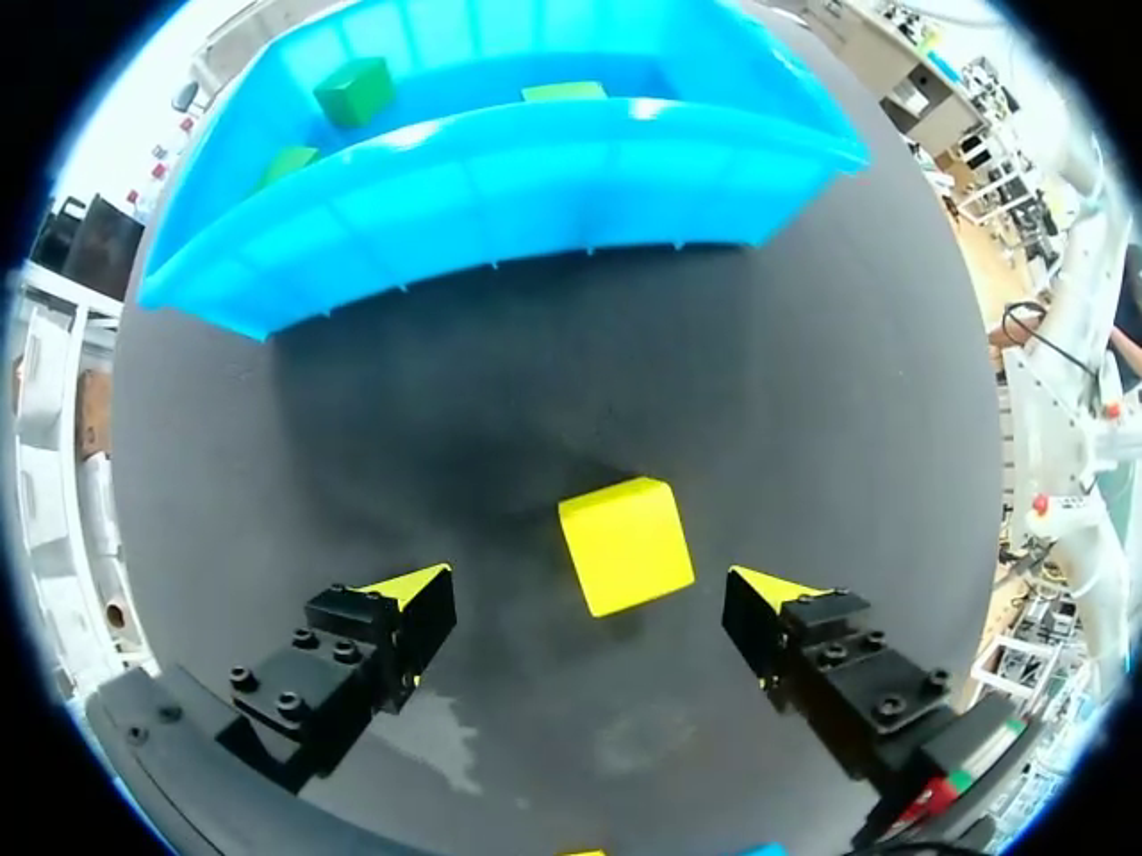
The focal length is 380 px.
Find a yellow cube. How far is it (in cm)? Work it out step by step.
Position in the image: (625, 535)
Edges: (573, 562), (680, 526)
Size in the image = √((680 − 573)² + (562 − 526)²) = 113 px
Physical size ≈ 3.0 cm
Distance = focal length × physical size ÷ size in the image = 380 × 3.0 ÷ 113 = 10.1 cm
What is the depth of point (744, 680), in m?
0.13
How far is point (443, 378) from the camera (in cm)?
12.3
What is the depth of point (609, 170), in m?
0.08
